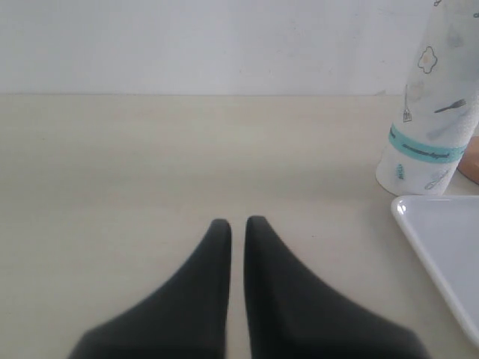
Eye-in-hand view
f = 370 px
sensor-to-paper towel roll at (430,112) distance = 37 cm
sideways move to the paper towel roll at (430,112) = 19 cm to the right
